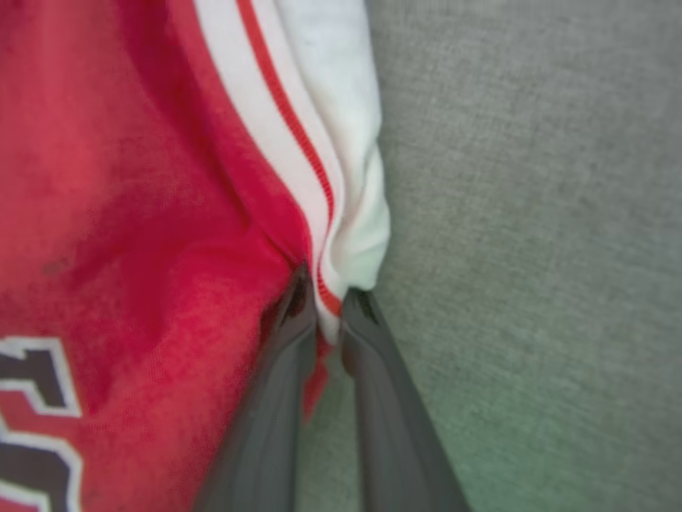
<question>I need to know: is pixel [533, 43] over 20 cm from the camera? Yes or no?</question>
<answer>no</answer>
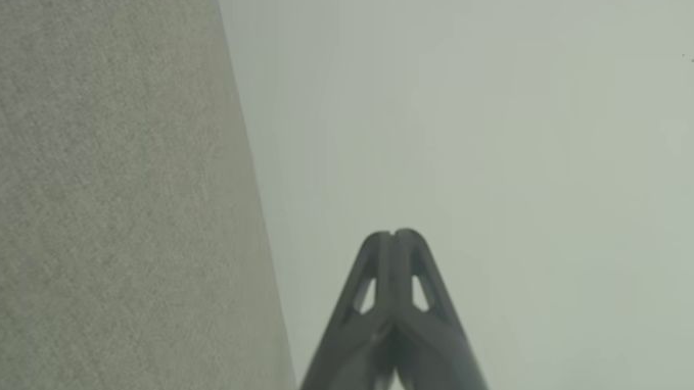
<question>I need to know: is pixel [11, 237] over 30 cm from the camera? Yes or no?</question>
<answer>no</answer>
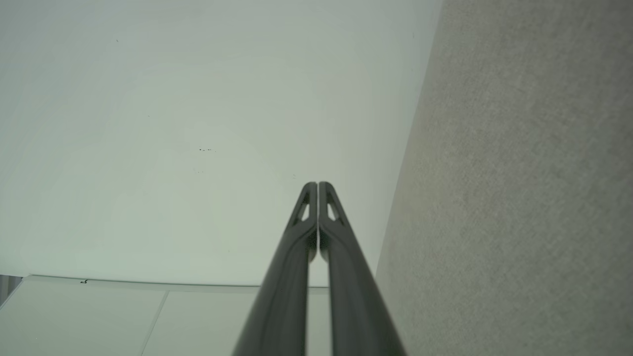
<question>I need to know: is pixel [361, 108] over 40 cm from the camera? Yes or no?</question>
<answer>yes</answer>
